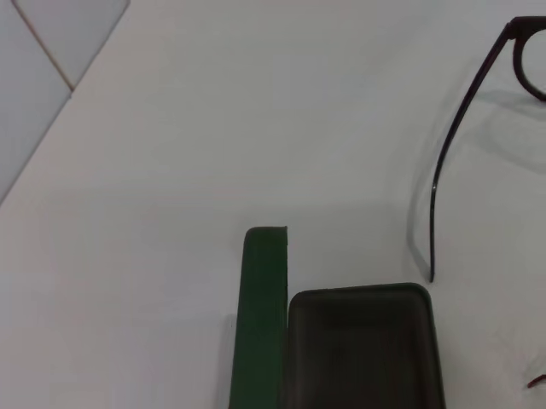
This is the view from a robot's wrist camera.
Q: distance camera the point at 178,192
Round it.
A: 12 inches.
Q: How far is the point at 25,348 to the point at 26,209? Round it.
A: 4 inches.
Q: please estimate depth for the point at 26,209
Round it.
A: 13 inches.
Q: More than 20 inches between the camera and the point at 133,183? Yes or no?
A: No.
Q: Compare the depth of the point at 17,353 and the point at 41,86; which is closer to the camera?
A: The point at 17,353.
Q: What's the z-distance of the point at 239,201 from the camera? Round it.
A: 12 inches.
